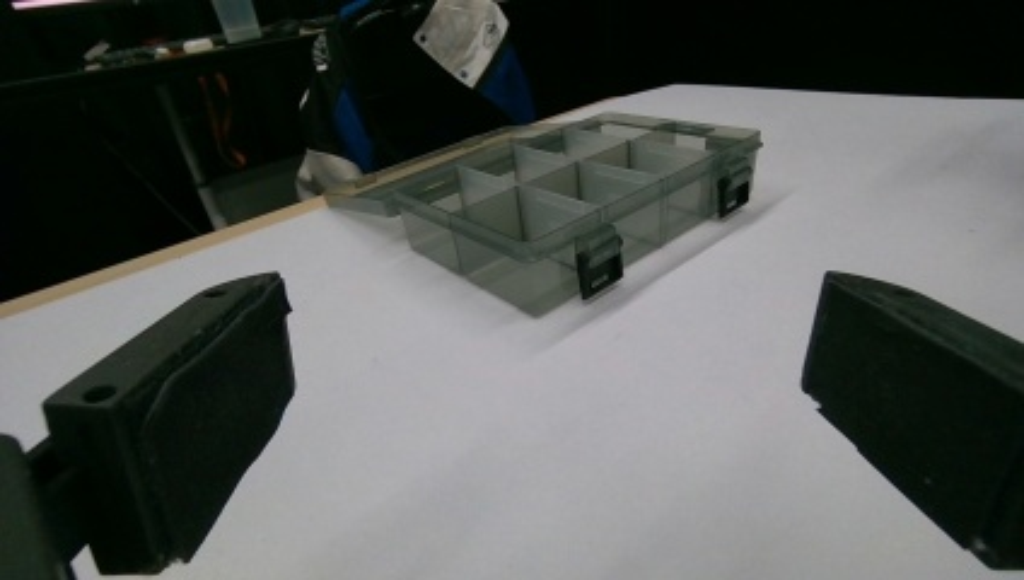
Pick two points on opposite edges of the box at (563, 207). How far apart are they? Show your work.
Actual size ≈ 21.6 cm
Endpoints: (423, 254), (760, 142)
Apparent size = √((760 - 423)² + (254 - 142)²) = 355 px
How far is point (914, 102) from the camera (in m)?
0.502
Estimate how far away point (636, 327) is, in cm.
23.8
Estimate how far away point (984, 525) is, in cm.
6.1
